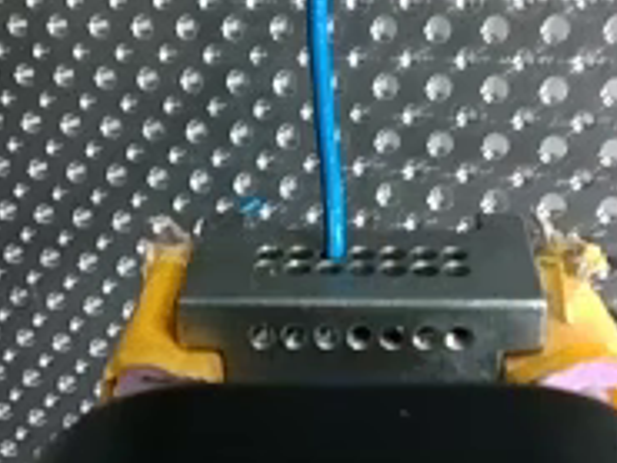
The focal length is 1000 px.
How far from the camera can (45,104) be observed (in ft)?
1.384

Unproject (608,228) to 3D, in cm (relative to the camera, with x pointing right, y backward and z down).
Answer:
(10.2, -33.4, -0.1)

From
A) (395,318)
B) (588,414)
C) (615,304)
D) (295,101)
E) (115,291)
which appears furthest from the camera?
(115,291)

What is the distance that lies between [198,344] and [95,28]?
306mm

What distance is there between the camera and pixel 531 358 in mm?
116

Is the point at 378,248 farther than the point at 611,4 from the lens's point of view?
No

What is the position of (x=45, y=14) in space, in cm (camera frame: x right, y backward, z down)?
(-10.6, -40.8, -8.7)

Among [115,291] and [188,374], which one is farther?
[115,291]

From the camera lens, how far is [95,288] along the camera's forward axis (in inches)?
17.27

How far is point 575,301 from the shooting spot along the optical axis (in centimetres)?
12.2

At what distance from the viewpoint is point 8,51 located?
1.384ft

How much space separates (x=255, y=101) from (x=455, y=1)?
8.7cm

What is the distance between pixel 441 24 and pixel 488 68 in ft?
0.072

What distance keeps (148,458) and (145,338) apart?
3.7cm

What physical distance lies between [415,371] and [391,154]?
0.811 ft

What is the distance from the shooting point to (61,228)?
0.437 metres

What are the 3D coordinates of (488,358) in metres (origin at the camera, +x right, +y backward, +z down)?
(0.021, -0.117, 0.015)

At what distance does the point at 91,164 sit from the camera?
420 mm

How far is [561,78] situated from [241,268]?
0.230 m

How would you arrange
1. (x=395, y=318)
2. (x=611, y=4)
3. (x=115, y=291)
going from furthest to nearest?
1. (x=115, y=291)
2. (x=611, y=4)
3. (x=395, y=318)

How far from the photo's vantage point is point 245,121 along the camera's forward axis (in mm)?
383

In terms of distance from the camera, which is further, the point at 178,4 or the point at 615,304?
the point at 178,4

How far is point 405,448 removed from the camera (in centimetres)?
8.3
